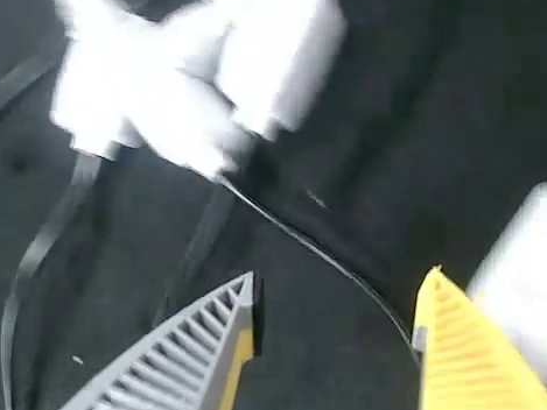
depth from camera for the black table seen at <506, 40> Maybe 16.7cm.
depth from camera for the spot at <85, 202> Maybe 20.7cm.
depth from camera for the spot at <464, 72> Maybe 17.0cm.
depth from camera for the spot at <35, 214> Maybe 21.4cm.
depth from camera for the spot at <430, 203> Maybe 16.7cm.
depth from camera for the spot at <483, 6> Maybe 17.1cm.
